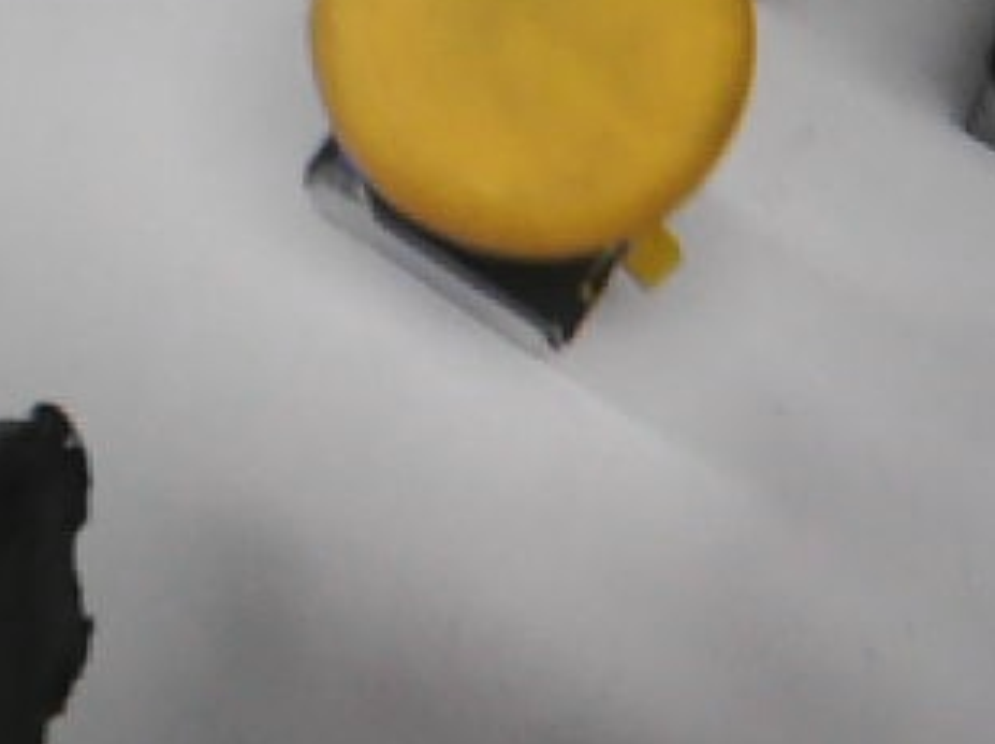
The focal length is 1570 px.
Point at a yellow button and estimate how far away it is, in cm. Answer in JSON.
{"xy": [536, 1], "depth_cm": 13.4}
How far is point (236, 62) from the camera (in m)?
0.204
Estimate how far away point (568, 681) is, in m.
0.193
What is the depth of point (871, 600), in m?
0.201
